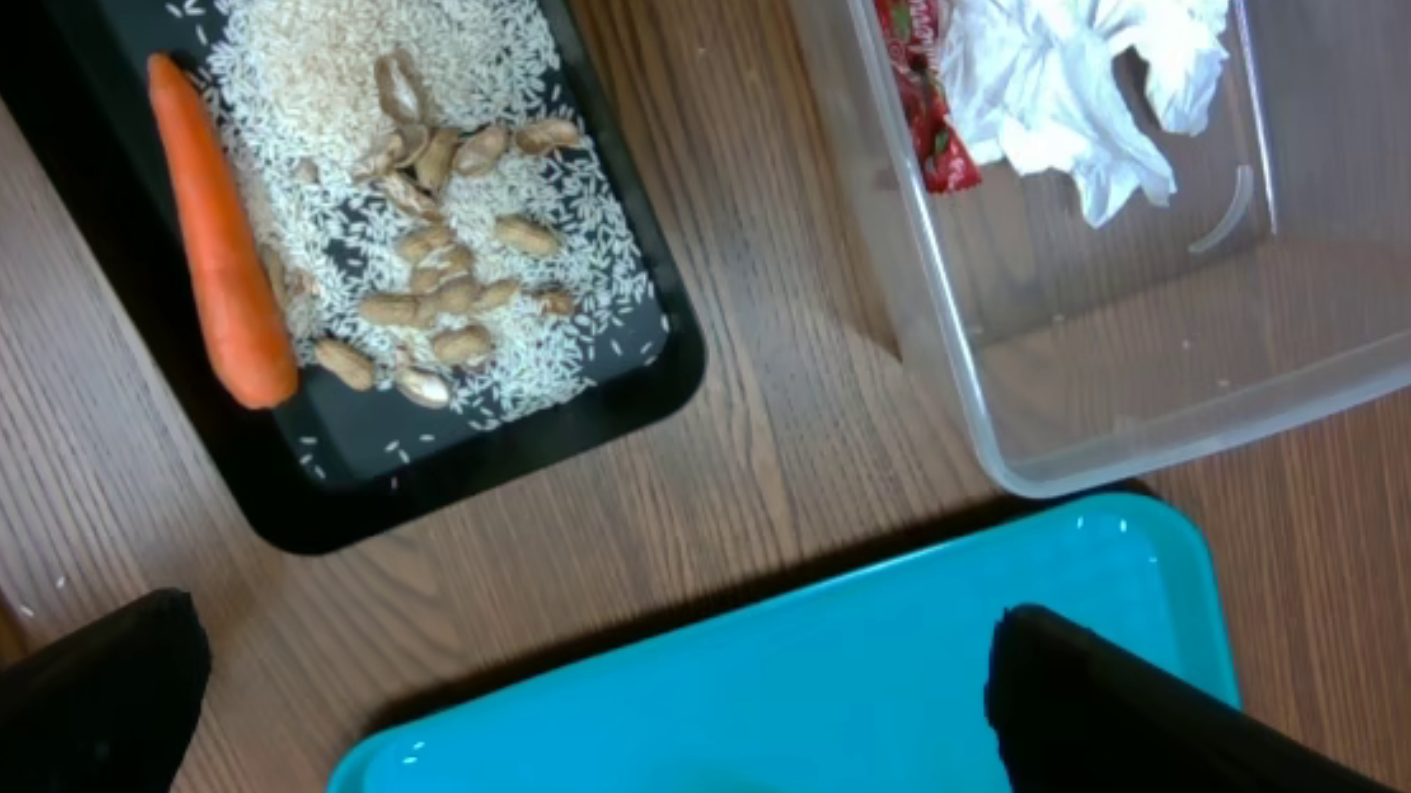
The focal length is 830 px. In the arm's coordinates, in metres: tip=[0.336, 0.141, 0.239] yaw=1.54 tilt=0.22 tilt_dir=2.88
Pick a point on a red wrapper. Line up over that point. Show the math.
Red wrapper: pixel (911, 24)
Spot straight below the gripper: (568, 285)
Gap right in the image: about 0.112 m
Gap up in the image: about 0.095 m
Image right, in the arm's axes = (cos(yaw), sin(yaw)) = (cos(1.54), sin(1.54)) = (0.031, 1.000)
Image up, in the arm's axes = (-sin(yaw), cos(yaw)) = (-1.000, 0.031)
Move = gap right * image right + gap up * image up = 0.112 * (0.031, 1.000) + 0.095 * (-1.000, 0.031) = (-0.092, 0.115) m
Target = tip + move = (0.336, 0.141) + (-0.092, 0.115) = (0.244, 0.256) m
Distance to move = sqrt((-0.092)^2 + 0.115^2) = 0.147 m
Lined up already (within 0.02 m)? 0.147 >= 0.02, so no
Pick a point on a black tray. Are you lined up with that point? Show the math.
Black tray: pixel (324, 486)
Spot straight below the gripper: (568, 285)
Gap right in the image: about -0.103 m
Gap up in the image: about -0.088 m
Image right, in the arm's axes = (cos(yaw), sin(yaw)) = (cos(1.54), sin(1.54)) = (0.031, 1.000)
Image up, in the arm's axes = (-sin(yaw), cos(yaw)) = (-1.000, 0.031)
Move = gap right * image right + gap up * image up = -0.103 * (0.031, 1.000) + (-0.088) * (-1.000, 0.031) = (0.085, -0.106) m
Target = tip + move = (0.336, 0.141) + (0.085, -0.106) = (0.421, 0.035) m
Distance to move = sqrt(0.085^2 + (-0.106)^2) = 0.136 m
Lined up (within 0.02 m)? 0.136 >= 0.02, so no
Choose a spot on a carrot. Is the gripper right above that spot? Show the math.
Carrot: pixel (245, 329)
Spot straight below the gripper: (568, 285)
Gap right in the image: about -0.121 m
Gap up in the image: about -0.014 m
Image right, in the arm's axes = (cos(yaw), sin(yaw)) = (cos(1.54), sin(1.54)) = (0.031, 1.000)
Image up, in the arm's axes = (-sin(yaw), cos(yaw)) = (-1.000, 0.031)
Move = gap right * image right + gap up * image up = -0.121 * (0.031, 1.000) + (-0.014) * (-1.000, 0.031) = (0.010, -0.121) m
Target = tip + move = (0.336, 0.141) + (0.010, -0.121) = (0.346, 0.020) m
Distance to move = sqrt(0.010^2 + (-0.121)^2) = 0.121 m
Lined up (within 0.02 m)? 0.121 >= 0.02, so no
